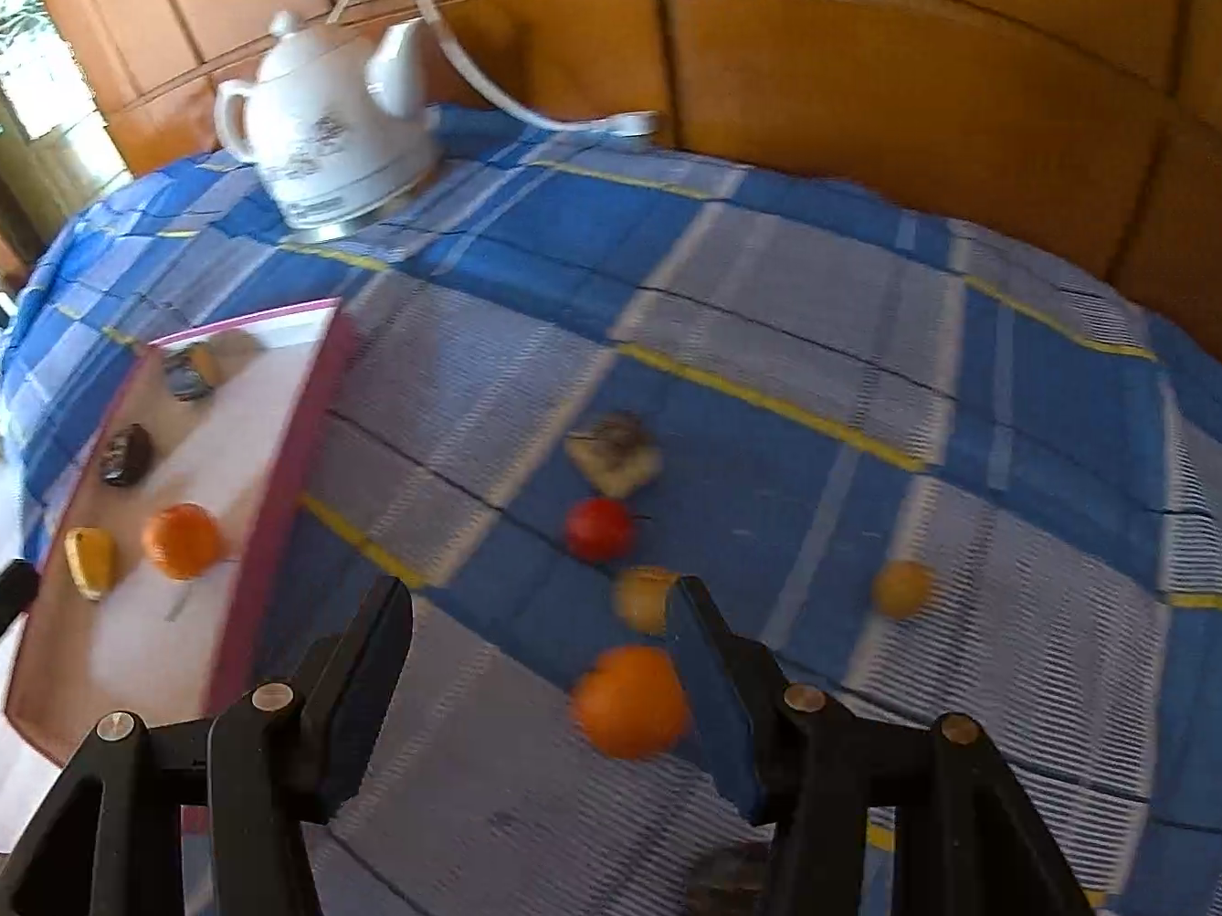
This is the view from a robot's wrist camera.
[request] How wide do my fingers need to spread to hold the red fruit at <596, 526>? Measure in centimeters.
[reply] 2.7 cm
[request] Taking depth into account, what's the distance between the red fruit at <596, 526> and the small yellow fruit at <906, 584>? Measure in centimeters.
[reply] 12.4 cm
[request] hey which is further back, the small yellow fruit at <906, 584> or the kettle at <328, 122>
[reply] the kettle
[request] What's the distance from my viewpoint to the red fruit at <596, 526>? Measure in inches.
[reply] 8.4 in
